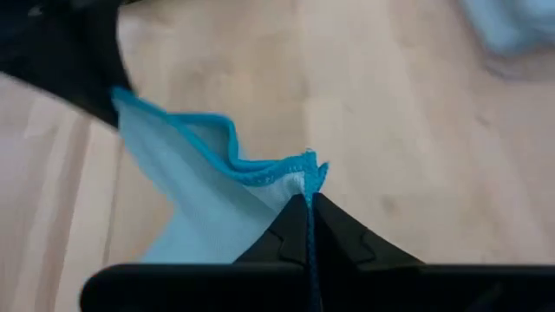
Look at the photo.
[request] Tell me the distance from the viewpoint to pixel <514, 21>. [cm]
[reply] 21.9
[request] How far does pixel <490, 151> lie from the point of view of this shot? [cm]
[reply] 21.0
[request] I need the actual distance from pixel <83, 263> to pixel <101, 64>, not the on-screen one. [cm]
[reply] 19.0
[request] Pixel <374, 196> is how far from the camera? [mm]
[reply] 216
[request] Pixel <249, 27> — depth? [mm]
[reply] 319
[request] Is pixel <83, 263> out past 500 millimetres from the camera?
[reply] no
